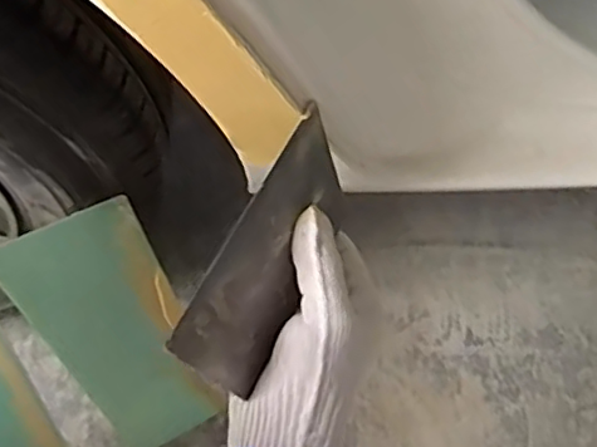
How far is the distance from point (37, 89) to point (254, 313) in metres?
0.16

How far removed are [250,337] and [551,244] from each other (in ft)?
1.74

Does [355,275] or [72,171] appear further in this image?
[72,171]

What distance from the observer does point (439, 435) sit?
28.40 inches

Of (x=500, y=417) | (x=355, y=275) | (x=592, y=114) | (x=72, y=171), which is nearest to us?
(x=355, y=275)

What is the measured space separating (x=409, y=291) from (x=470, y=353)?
0.09 meters

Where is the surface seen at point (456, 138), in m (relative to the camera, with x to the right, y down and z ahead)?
(0.110, -0.059, 0.499)

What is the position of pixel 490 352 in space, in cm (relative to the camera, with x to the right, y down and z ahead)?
(20.3, 13.6, 75.3)

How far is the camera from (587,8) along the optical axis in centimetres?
47.2

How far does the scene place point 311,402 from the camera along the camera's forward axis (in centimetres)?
36.0

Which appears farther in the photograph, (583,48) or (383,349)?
(383,349)

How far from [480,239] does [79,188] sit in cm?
48.4

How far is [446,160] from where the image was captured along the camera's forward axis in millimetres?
509

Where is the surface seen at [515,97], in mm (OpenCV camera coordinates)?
(147, -85, 483)

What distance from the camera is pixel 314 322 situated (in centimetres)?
36.4

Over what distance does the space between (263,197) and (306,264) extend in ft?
0.14

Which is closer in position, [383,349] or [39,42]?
[39,42]

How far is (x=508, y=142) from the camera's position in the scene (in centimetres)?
50.6

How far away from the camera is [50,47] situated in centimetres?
37.6

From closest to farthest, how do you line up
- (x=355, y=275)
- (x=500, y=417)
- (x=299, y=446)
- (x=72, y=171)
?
(x=299, y=446) → (x=355, y=275) → (x=72, y=171) → (x=500, y=417)

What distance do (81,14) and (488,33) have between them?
0.24 metres

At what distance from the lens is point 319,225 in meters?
0.38

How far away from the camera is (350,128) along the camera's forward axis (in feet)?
1.53
